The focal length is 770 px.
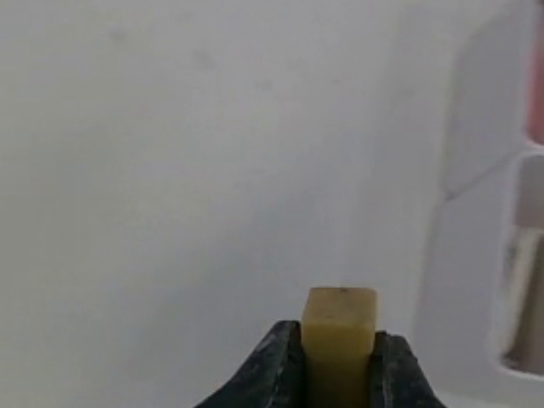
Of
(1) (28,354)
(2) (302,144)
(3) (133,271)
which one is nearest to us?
(1) (28,354)

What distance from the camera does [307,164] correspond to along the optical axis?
1.169 ft

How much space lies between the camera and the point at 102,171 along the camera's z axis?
328 millimetres

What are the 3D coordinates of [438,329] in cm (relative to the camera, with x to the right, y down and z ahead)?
(7.4, 5.6, 33.0)

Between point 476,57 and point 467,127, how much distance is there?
0.04 m

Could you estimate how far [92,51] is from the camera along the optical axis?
343 mm

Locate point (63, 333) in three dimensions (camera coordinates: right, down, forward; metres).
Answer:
(-0.080, 0.050, 0.304)

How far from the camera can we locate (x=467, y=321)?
1.003 ft

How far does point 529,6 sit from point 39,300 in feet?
0.79

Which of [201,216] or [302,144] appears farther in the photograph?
[302,144]

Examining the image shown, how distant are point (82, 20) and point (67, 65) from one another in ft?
0.07

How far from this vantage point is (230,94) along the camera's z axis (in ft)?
1.17

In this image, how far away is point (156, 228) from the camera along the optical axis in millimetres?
327

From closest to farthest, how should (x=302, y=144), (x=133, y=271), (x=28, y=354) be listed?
(x=28, y=354), (x=133, y=271), (x=302, y=144)

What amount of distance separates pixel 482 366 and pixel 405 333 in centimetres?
6.5

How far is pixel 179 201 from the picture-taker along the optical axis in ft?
1.09

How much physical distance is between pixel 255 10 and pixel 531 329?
19.7 centimetres

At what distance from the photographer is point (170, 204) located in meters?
0.33

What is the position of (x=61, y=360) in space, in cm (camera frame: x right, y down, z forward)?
(-8.0, 6.0, 30.1)

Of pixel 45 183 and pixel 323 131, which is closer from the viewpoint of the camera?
pixel 45 183

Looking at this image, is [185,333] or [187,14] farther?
[187,14]

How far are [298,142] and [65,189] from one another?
0.10 m

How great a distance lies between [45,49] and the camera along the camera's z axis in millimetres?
337
